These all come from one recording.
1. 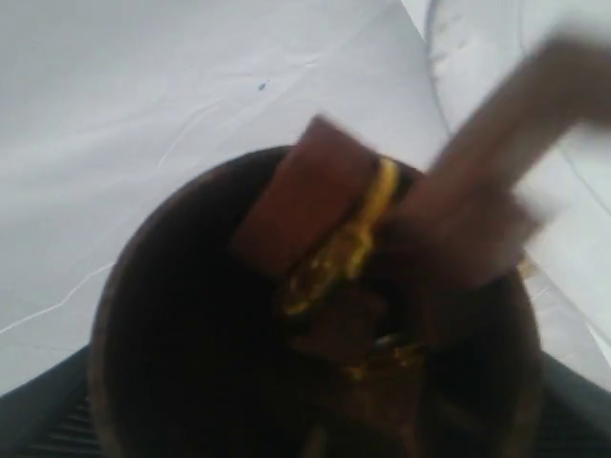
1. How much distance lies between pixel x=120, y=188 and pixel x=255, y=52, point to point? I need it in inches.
8.7
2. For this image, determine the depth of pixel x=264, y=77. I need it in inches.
21.5
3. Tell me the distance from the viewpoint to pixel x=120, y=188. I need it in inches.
21.7
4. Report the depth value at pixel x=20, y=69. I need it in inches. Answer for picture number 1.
19.5
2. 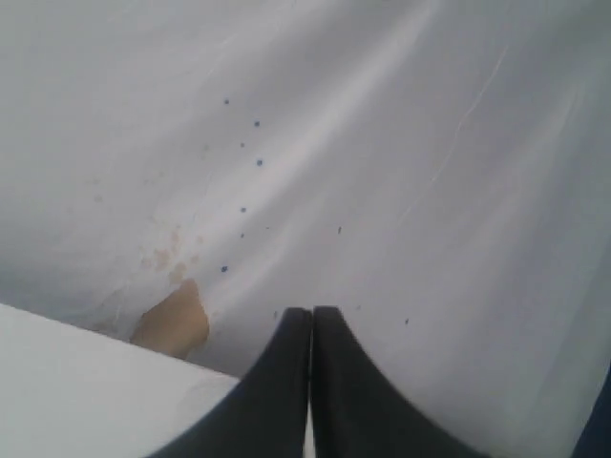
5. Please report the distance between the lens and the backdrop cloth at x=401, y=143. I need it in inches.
32.0
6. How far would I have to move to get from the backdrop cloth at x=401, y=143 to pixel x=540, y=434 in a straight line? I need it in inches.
26.3
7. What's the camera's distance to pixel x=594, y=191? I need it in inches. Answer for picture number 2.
34.6
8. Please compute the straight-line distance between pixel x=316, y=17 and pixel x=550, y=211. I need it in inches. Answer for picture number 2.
21.6
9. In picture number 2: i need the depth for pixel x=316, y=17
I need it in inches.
29.9
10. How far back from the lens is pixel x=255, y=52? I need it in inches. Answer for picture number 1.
21.1
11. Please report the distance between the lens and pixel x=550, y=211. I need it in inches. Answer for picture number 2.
34.4
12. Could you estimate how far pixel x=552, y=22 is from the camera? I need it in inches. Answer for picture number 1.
13.4
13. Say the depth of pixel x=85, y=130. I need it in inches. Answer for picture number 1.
20.7
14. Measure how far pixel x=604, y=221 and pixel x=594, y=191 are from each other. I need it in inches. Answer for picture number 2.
2.5
